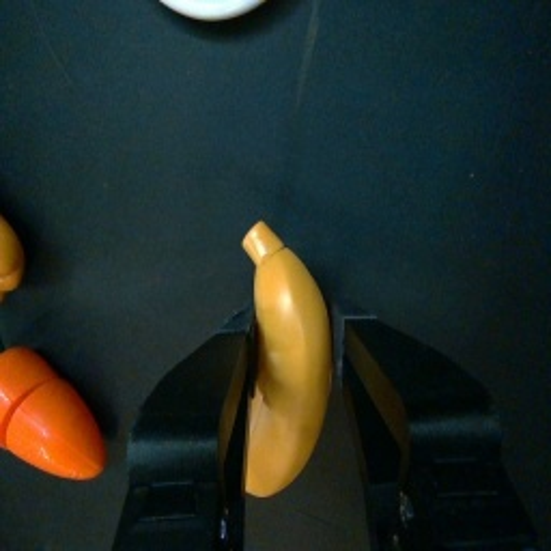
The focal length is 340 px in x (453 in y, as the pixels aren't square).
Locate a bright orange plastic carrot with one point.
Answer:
(50, 416)

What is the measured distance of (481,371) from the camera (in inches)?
5.52

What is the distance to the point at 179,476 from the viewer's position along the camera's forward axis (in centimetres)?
6.3

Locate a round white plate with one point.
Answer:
(212,7)

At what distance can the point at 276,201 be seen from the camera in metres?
0.14

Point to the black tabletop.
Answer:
(429, 175)

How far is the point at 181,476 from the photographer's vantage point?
0.206ft
